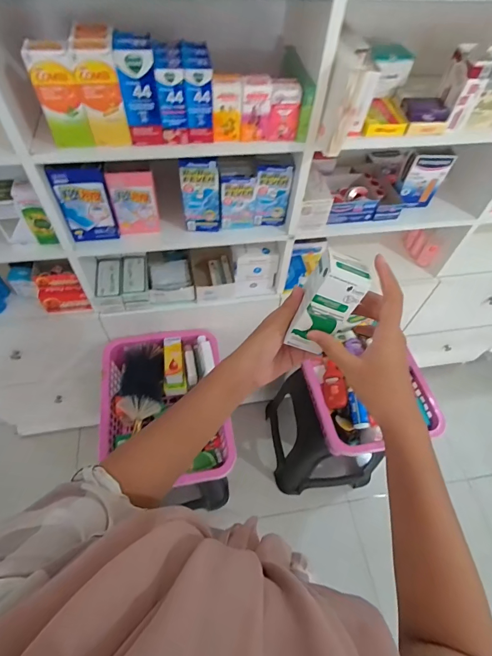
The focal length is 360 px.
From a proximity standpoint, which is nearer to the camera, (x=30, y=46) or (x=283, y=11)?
(x=30, y=46)

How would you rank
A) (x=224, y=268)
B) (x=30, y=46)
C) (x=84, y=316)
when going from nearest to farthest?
(x=30, y=46), (x=224, y=268), (x=84, y=316)

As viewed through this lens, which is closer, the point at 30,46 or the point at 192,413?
the point at 192,413

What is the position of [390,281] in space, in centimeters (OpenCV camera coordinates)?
(14.0, -4.5, 35.2)

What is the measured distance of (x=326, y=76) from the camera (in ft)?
1.884

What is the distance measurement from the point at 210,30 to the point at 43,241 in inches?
20.12

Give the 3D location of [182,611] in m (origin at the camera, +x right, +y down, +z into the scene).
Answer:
(-0.037, 0.168, 0.214)

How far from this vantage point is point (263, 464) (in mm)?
1399

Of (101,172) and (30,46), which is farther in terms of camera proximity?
(101,172)

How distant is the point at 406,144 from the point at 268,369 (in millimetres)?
543

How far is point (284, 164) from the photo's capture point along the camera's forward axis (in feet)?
2.485

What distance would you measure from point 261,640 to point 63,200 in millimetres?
740

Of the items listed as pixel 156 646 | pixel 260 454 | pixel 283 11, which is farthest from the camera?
pixel 260 454

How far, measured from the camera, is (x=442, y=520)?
13.67 inches

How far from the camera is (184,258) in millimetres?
1042

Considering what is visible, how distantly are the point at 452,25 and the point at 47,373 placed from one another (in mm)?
1482

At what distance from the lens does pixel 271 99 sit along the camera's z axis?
1.939 ft

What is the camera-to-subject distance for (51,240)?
0.749 metres

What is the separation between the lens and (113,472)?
1.351 feet

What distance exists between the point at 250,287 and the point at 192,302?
0.162 meters

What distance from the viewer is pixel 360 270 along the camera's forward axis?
362 mm

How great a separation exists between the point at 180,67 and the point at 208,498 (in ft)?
3.970

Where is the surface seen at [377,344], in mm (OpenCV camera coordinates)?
(130, 16, 357)
